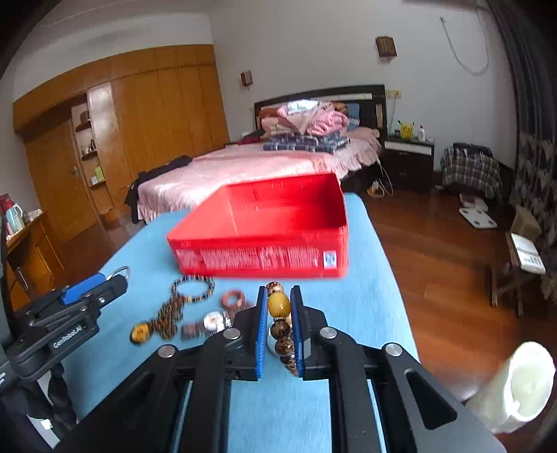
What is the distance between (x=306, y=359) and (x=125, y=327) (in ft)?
0.929

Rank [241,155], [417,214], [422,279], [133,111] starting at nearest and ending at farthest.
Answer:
[422,279]
[417,214]
[241,155]
[133,111]

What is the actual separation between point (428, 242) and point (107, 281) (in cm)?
137.7

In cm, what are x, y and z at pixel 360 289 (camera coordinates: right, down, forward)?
(9.5, 6.0, 23.1)

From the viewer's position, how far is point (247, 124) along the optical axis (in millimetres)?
3154

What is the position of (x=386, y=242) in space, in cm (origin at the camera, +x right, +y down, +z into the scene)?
(62.1, 2.7, 112.7)

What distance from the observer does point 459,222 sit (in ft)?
3.744

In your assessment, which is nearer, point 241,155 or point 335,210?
point 335,210

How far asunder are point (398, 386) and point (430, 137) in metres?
2.391

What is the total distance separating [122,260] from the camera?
1.243ft

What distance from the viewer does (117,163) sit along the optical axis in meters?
2.268

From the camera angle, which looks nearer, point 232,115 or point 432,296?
point 432,296

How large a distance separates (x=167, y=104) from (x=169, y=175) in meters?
2.109

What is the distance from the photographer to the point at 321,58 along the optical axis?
6.039 ft

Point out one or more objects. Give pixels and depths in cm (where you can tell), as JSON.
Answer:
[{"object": "brown wooden bead bracelet", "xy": [278, 305]}, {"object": "coloured bead bracelet", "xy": [193, 287]}, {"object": "brown ring", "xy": [234, 298]}, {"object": "watch", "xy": [214, 322], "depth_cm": 21.4}, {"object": "white roll", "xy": [515, 387]}]

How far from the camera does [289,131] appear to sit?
137.4 cm

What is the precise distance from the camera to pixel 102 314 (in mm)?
241

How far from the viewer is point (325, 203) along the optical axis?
43.1cm
